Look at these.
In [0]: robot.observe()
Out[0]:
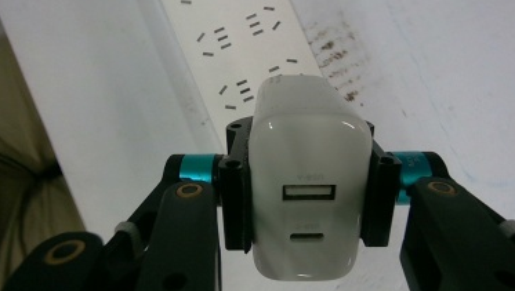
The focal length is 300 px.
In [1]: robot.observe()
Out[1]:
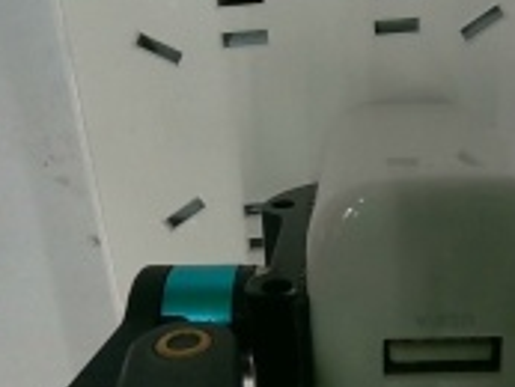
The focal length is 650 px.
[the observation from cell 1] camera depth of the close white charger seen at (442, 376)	7.4 centimetres
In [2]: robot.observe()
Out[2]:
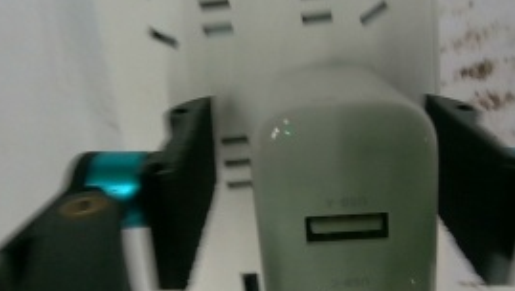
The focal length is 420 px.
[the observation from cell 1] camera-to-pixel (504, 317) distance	7.1 centimetres
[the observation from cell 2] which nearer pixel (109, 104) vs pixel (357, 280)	pixel (357, 280)
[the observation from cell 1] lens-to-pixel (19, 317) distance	15.7 centimetres
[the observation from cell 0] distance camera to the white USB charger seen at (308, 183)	8.2 centimetres
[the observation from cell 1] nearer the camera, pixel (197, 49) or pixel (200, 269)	pixel (200, 269)
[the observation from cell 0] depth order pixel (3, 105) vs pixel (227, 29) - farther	pixel (3, 105)
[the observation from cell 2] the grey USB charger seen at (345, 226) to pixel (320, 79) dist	2.9 centimetres
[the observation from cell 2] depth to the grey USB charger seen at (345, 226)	7.4 centimetres
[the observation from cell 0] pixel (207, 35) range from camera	21.6 centimetres
